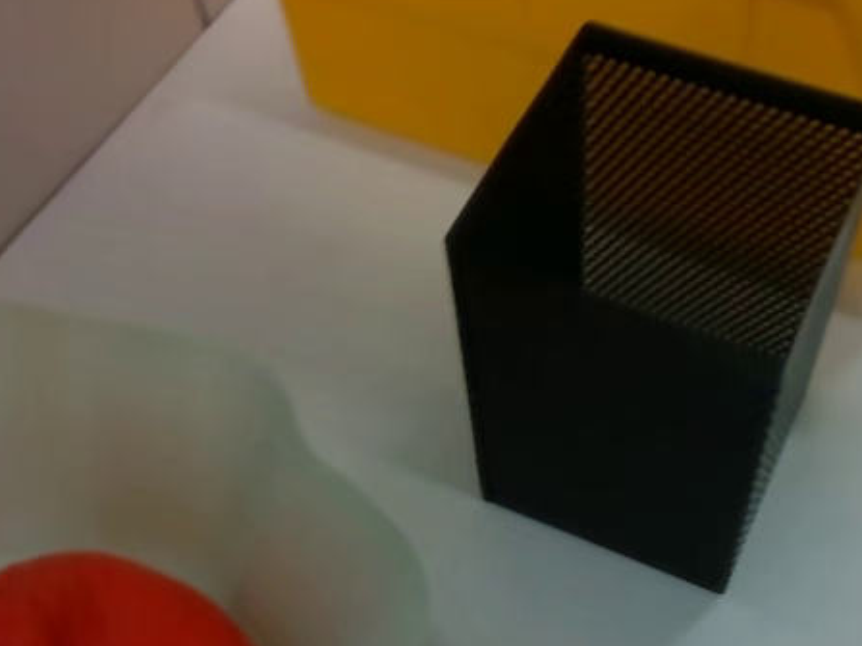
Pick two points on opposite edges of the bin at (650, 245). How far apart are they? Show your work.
True size ≈ 12.5 cm
Edge pixels: (556, 526), (711, 61)
Apparent size = √((711 − 556)² + (526 − 61)²) = 490 px
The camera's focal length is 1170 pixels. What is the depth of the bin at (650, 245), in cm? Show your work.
Distance = focal length × true size / apparent size = 1170 × 12.5 / 490 = 29.8 cm
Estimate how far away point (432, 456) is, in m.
0.332
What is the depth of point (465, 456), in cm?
33.1
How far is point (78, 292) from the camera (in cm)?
36.4
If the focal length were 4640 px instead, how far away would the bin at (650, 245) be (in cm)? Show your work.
Distance = focal length × true size / apparent size = 4640 × 12.5 / 490 = 118.4 cm
